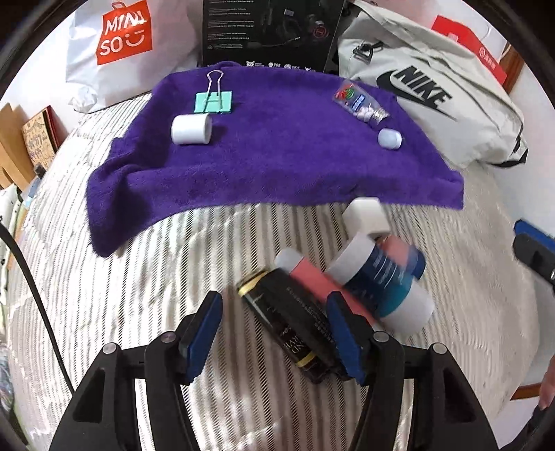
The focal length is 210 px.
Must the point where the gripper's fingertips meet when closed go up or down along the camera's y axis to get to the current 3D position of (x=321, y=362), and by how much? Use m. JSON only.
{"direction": "down", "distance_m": 0.030}

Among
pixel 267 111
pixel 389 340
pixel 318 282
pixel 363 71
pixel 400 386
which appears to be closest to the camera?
pixel 400 386

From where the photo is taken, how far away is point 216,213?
5.96 inches

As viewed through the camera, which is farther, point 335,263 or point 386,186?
point 386,186

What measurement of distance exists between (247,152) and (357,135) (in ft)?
0.44

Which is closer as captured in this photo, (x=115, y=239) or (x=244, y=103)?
(x=115, y=239)

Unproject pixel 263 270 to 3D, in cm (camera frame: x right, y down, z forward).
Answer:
(-0.7, 1.9, 13.7)

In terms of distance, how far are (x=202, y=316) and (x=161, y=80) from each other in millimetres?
287

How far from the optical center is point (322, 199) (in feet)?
0.52

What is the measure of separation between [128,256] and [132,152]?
79mm

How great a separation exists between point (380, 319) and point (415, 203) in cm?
13.3

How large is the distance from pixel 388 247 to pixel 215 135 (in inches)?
7.14

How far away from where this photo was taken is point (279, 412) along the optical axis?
0.319ft

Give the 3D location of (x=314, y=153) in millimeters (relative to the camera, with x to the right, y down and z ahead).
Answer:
(38, -82, 187)

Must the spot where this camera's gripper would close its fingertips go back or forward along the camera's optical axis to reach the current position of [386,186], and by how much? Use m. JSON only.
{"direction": "forward", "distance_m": 0.022}

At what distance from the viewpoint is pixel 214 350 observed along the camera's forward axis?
0.366ft

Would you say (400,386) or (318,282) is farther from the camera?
(318,282)

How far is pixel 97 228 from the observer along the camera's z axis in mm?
100

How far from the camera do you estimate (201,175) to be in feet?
0.41

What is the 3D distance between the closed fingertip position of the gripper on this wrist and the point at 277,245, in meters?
0.04

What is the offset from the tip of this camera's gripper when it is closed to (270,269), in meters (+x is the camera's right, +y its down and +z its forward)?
(-0.003, -0.016, 0.008)

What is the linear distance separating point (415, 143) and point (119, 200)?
1.038 ft

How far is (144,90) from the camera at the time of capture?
220 mm

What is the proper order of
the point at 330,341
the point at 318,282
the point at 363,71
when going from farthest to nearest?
the point at 363,71, the point at 318,282, the point at 330,341

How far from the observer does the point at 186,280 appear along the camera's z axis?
128 millimetres

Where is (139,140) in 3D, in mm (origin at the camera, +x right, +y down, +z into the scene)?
(-110, -82, 134)

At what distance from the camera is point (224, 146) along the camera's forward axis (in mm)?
178
